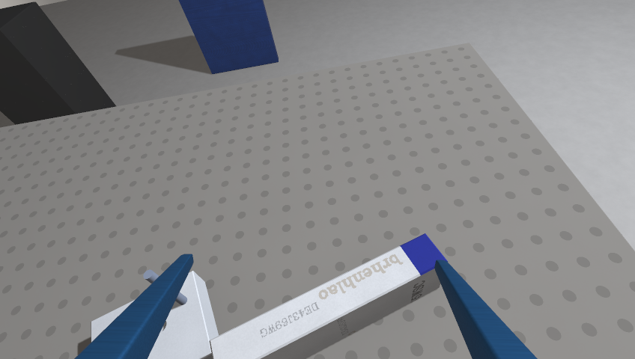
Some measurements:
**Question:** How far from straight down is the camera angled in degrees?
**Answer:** 41 degrees

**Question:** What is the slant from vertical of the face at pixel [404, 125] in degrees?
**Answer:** 90 degrees

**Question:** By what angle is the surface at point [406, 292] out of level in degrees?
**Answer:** 90 degrees

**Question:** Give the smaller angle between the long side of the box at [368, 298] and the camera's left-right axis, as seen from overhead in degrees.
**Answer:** 24 degrees

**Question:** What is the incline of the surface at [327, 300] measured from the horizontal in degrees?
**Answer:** 0 degrees

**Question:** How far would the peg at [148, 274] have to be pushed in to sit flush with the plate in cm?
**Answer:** 4 centimeters

